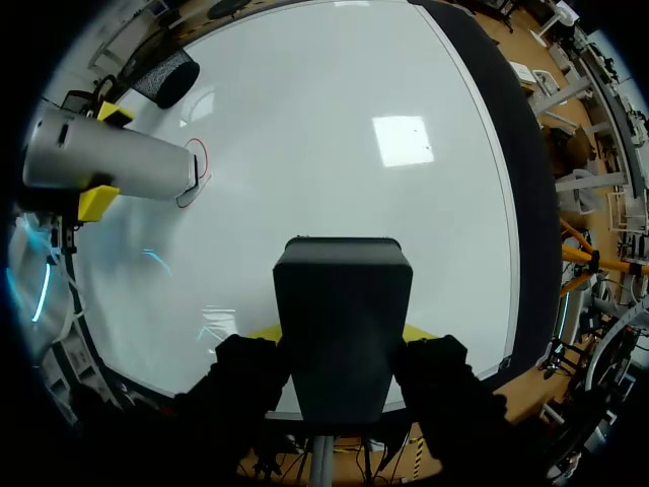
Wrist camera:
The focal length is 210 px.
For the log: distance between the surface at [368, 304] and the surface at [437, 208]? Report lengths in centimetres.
14.3 cm
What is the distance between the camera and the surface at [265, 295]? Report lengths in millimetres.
189 mm
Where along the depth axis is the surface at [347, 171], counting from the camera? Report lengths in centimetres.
18.0 cm
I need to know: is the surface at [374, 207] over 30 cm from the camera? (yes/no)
no
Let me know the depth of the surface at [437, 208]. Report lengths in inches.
7.1 in
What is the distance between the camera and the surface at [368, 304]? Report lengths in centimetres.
7.5 cm
